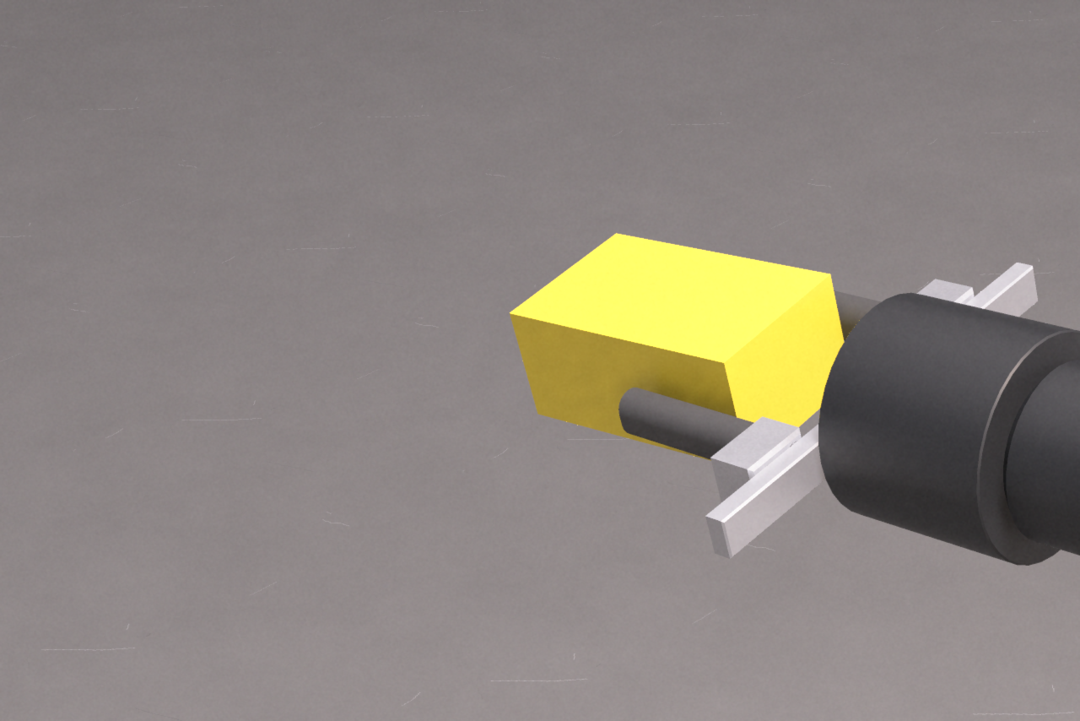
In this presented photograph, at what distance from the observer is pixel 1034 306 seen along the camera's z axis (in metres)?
1.231

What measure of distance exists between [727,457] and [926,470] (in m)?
0.052

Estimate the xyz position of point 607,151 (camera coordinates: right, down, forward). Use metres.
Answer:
(0.043, -0.131, 1.439)

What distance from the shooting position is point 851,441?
21.92 inches

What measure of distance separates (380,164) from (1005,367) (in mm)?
936

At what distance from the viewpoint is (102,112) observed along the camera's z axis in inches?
60.39

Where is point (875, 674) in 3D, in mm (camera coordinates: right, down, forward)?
(139, 130, 951)

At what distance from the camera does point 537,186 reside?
1.397 meters

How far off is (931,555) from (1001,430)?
503mm

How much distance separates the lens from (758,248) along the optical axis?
1308 mm

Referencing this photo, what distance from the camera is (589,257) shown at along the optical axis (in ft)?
2.155

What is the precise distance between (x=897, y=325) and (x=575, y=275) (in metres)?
0.119

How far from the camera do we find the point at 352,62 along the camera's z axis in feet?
5.233

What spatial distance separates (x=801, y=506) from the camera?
41.99 inches

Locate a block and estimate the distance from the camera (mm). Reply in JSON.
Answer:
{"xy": [678, 335], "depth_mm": 605}

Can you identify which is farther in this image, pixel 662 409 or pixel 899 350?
pixel 662 409

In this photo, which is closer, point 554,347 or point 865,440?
point 865,440
